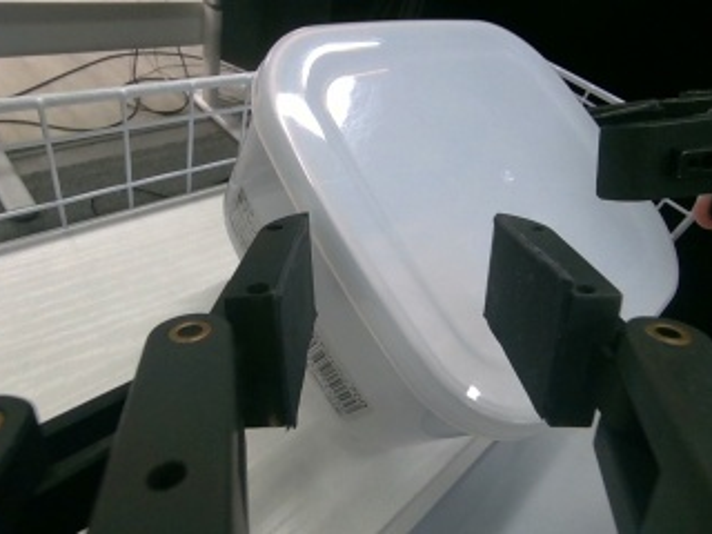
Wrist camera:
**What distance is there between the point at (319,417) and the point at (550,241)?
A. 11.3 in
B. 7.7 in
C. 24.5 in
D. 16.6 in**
A.

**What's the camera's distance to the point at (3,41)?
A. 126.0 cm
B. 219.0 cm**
A.

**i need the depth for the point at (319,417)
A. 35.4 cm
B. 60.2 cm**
A.

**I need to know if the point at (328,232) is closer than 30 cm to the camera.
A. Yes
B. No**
A.

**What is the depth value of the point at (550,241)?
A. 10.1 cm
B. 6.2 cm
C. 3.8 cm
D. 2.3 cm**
A.

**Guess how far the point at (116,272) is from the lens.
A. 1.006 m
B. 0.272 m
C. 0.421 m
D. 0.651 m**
C.

